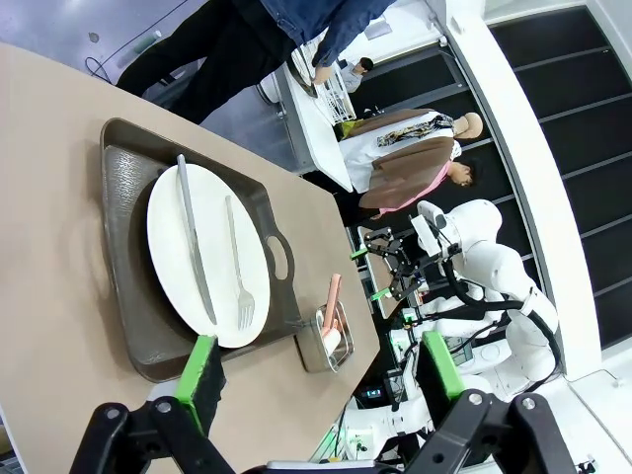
<question>Which one is closer up, the spot at pixel (617, 139) or the plate located at (202, 252)?</question>
<answer>plate located at (202, 252)</answer>
<question>Report the depth value at the spot at pixel (572, 141). [cm]</question>
<answer>368.6</answer>
<question>ok so the spot at pixel (315, 319) and the spot at pixel (231, 373), which one is further away from the camera in this shot</question>
<answer>spot at pixel (315, 319)</answer>
